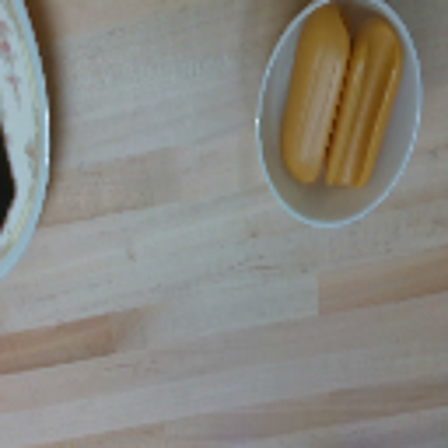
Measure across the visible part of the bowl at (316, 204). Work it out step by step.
True size ≈ 11.0 cm
Opposite edges: (257, 113), (418, 113)
Size in the image = 418 - 257 = 161 px
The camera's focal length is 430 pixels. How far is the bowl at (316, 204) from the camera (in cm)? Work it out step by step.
Distance from the camera = focal length · true size / size in the image = 430 · 11.0 / 161 = 29.4 cm
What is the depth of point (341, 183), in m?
0.314
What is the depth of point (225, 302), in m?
0.397
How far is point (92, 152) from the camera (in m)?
0.345
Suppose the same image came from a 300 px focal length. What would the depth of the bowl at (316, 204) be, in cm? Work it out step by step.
Distance from the camera = focal length · true size / size in the image = 300 · 11.0 / 161 = 20.5 cm
